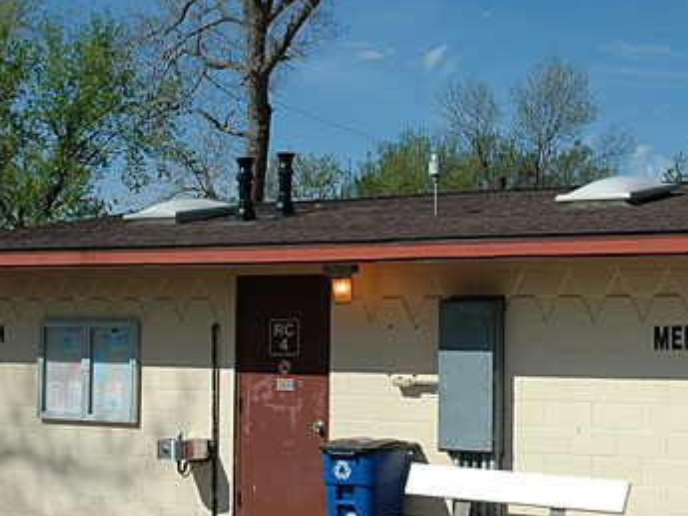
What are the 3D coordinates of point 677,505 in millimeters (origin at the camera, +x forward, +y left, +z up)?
(9518, -2597, -1931)

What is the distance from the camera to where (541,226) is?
974 centimetres

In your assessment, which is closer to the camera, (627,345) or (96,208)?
(627,345)

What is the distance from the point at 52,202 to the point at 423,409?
23369mm

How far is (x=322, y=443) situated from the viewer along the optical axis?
11.2 meters

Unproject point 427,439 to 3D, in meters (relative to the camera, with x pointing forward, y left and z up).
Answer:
(10.73, -0.73, -1.57)

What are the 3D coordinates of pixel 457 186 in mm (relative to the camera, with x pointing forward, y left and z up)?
(45360, -4175, 2634)

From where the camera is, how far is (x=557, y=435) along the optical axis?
33.1 feet

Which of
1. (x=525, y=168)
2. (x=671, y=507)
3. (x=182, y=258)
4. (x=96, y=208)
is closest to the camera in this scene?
(x=671, y=507)

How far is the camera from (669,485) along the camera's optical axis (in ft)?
31.4

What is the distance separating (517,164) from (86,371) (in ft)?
112

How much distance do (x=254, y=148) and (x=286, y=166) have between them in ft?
41.3

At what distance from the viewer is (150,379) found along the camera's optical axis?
12405 mm

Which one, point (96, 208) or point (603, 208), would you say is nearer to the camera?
point (603, 208)

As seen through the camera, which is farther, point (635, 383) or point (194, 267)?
point (194, 267)

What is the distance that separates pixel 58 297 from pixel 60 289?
9 cm

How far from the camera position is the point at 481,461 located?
33.7 feet

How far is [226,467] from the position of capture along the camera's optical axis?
39.0 ft

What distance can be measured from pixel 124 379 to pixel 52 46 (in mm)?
22893

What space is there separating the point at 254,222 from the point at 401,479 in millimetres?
3493

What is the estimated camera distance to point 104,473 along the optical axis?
12609mm

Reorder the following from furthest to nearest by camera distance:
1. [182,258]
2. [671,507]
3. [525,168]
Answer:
[525,168] > [182,258] > [671,507]

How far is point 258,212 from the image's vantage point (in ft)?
47.6
